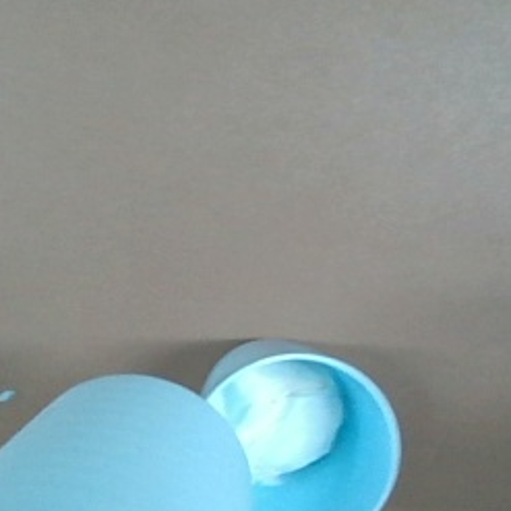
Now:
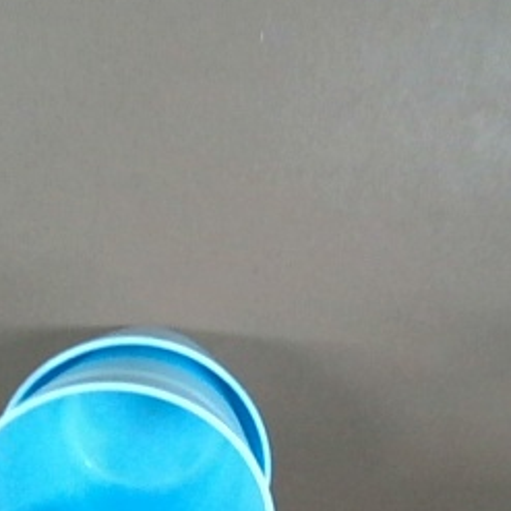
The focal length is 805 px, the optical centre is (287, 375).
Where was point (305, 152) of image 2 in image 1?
[390, 192]
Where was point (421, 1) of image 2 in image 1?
[485, 68]
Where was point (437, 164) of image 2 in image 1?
[497, 201]
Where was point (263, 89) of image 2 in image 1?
[357, 143]
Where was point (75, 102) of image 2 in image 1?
[205, 155]
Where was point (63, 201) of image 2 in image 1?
[193, 237]
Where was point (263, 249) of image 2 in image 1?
[356, 273]
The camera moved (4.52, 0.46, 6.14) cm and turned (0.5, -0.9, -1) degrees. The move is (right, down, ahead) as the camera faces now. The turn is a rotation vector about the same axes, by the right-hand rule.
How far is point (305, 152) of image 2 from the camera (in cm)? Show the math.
Match in image 1: (390, 192)
Lens distortion: small
Without the rotation = (390, 192) rotated by (-0.5, 0.9, 1) degrees = (406, 201)
Disparity in x = 406 - 305 = 101 px
Pixels from centre = 406 - 287 = 119 px
Depth = (focal length * move right - pixels from centre * move ahead) / disparity = (805 * 4.52 - 119 * 6.14) / 101 = (3638.6 - 730.66) / 101 = 2907.94 / 101 = 28.8 cm
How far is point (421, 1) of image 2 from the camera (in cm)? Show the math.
Match in image 1: (485, 68)
Lens distortion: small
Without the rotation = (485, 68) rotated by (-0.5, 0.9, 1) degrees = (503, 78)
Disparity in x = 503 - 421 = 82 px
Pixels from centre = 503 - 287 = 216 px
Depth = (focal length * move right - pixels from centre * move ahead) / disparity = (805 * 4.52 - 216 * 6.14) / 82 = (3638.6 - 1326.24) / 82 = 2312.36 / 82 = 28.2 cm
